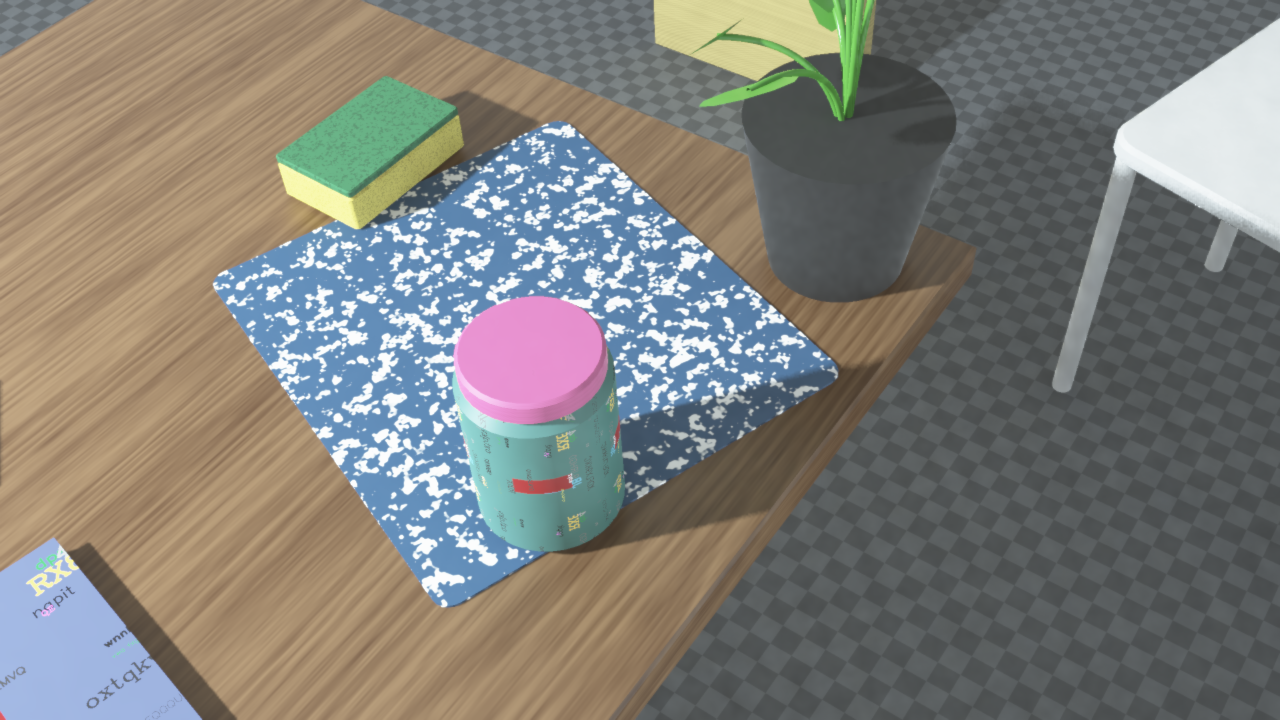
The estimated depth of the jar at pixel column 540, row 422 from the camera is 63.7 cm.
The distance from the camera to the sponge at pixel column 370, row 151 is 90.2 cm.
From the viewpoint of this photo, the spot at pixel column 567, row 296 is 84.9 cm away.
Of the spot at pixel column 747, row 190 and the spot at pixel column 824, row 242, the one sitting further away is the spot at pixel column 747, row 190.
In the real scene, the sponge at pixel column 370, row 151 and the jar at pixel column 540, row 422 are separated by 34.4 cm, point to point.
